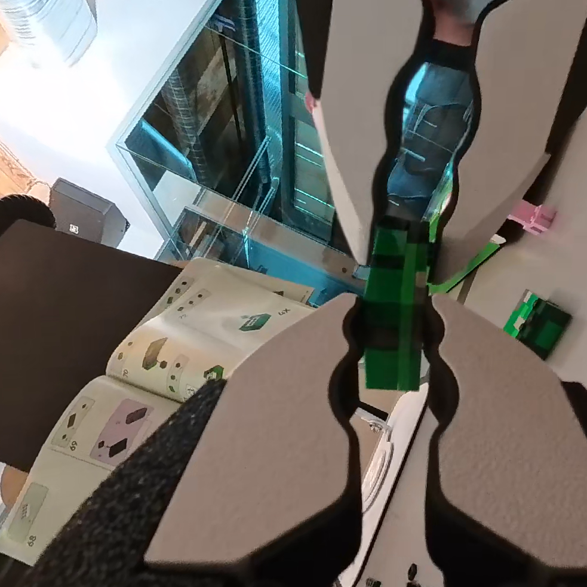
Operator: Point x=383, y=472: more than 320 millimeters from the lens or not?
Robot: Yes
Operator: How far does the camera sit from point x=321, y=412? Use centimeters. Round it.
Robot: Around 9 centimeters
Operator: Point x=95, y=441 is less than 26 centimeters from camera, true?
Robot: No
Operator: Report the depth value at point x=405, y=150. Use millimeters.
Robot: Around 4019 millimeters
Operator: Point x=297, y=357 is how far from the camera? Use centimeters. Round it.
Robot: Around 10 centimeters
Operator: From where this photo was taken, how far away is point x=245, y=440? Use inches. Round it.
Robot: Around 3 inches
